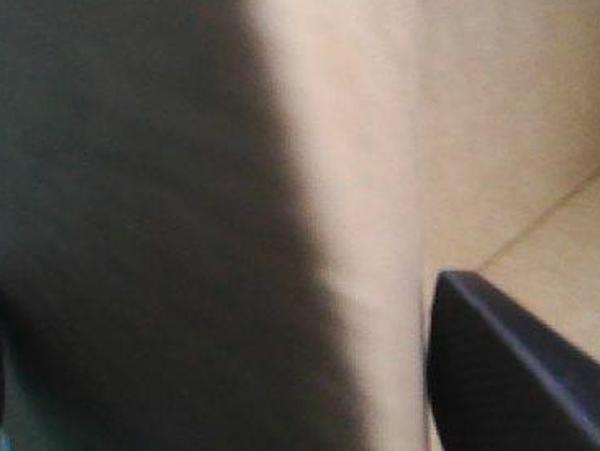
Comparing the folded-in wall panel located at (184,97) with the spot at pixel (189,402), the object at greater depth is the spot at pixel (189,402).
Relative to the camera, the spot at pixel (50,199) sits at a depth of 97 millimetres.
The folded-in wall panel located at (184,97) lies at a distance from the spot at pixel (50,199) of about 31 millimetres.
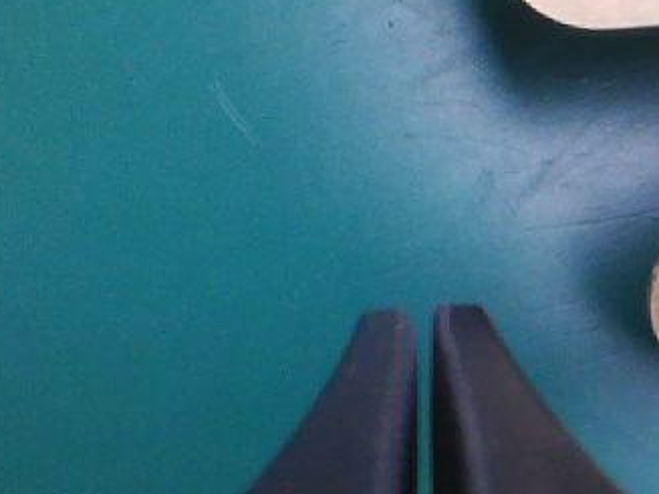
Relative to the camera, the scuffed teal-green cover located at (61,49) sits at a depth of 251 millimetres.
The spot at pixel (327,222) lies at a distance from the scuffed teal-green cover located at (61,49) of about 79 millimetres.
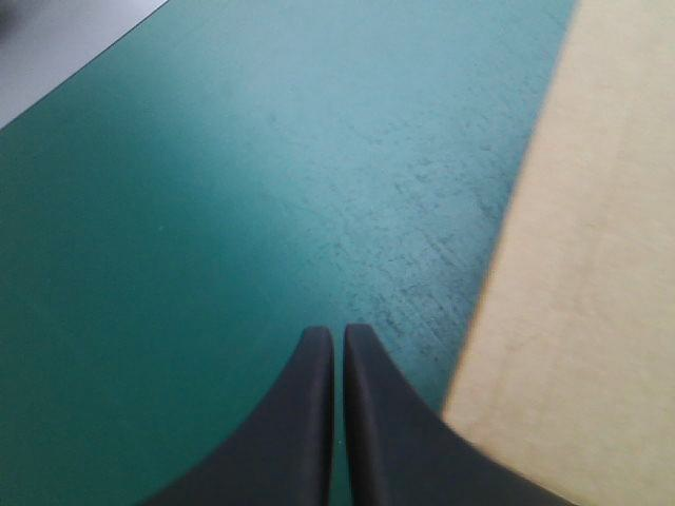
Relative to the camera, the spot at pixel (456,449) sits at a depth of 70 millimetres.
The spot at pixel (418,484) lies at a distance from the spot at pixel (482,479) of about 8 millimetres.
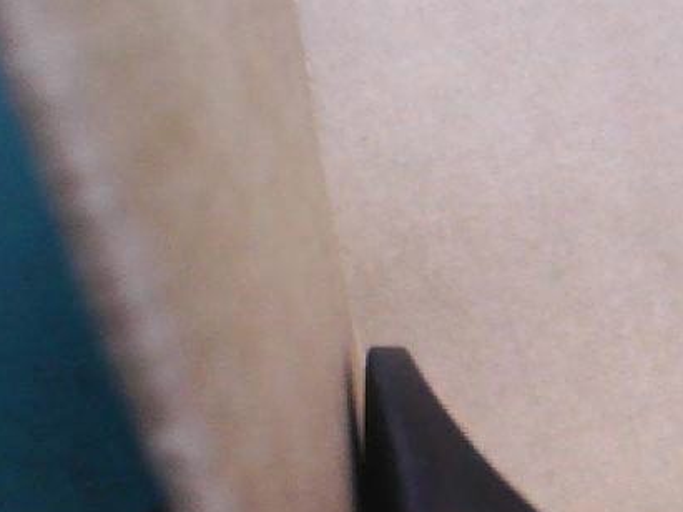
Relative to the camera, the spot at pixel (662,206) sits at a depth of 158 millimetres.
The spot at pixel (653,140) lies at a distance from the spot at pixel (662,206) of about 13 millimetres.
